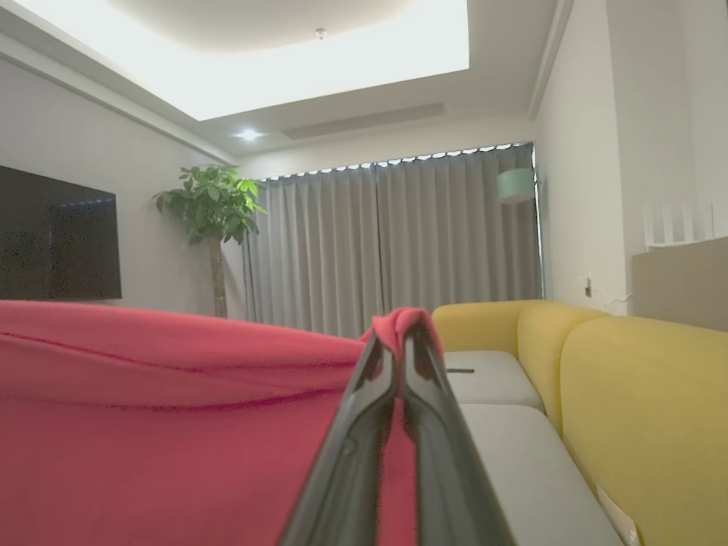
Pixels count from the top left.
Measured in 3D, the distance from point [39, 196] to point [346, 293] is 2.38 m.
In camera coordinates, the yellow sofa located at [705, 410] has a depth of 0.45 m.
Point [261, 283] has a depth from the camera of 4.13 m.
The camera sees point [620, 143] at a depth of 1.44 m.
Of the two, point [718, 218] and point [346, 293], the one nearest the camera is point [718, 218].
Point [177, 290] and the yellow sofa located at [705, 410] are 3.45 m apart.
In camera coordinates, point [157, 66] has a depth of 2.78 m.
